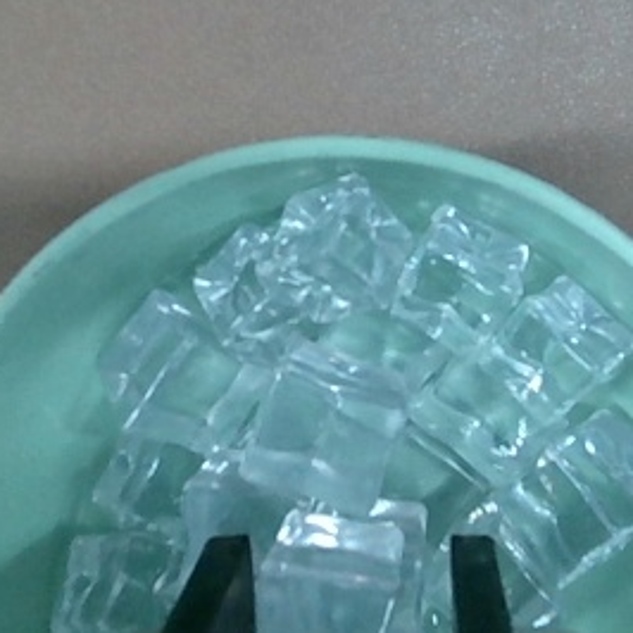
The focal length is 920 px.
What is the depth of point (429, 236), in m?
0.15
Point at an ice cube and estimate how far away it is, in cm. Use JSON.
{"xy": [334, 569], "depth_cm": 15.7}
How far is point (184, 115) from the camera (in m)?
0.18
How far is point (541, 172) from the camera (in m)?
0.18
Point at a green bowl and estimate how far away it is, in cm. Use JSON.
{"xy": [20, 436], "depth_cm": 15.5}
